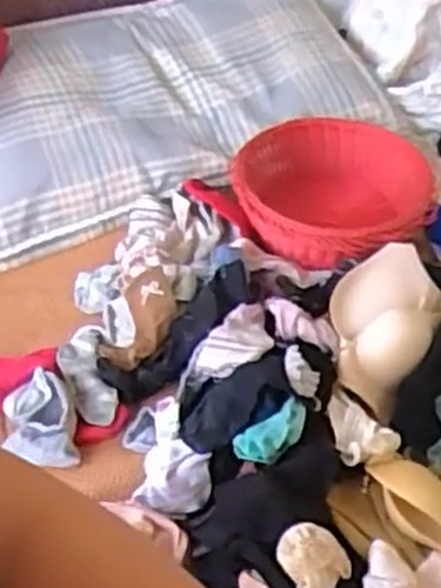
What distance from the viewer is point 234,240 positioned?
1181 millimetres

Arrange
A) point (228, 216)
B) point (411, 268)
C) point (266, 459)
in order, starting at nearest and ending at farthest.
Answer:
point (266, 459) < point (411, 268) < point (228, 216)

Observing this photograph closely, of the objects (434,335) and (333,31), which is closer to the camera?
(434,335)

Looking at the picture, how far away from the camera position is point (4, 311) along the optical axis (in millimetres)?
1207

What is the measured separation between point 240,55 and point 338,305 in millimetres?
503

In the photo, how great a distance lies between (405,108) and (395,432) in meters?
0.61

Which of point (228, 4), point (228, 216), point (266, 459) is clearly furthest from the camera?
point (228, 4)

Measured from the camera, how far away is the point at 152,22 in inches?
55.87

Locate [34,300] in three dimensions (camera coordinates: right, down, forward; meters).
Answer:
(-0.258, 0.010, 1.212)

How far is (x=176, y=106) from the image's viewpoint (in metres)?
1.34

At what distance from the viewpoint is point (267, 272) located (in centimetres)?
113.3

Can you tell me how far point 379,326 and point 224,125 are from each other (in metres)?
0.46

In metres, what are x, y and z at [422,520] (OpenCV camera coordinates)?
(0.212, 0.237, 0.885)

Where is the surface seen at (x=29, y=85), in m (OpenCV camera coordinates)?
(-0.274, -0.300, 1.275)

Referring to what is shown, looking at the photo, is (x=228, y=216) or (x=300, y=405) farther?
(x=228, y=216)

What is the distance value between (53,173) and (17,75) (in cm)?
16.5

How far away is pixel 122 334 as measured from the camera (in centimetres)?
111.6

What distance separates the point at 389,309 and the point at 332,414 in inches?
5.86

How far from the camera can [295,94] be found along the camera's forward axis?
1.34m

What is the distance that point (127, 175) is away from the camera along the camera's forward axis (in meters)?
1.25

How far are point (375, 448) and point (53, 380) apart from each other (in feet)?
1.26

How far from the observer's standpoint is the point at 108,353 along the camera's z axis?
1.10 meters

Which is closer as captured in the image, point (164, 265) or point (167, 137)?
point (164, 265)
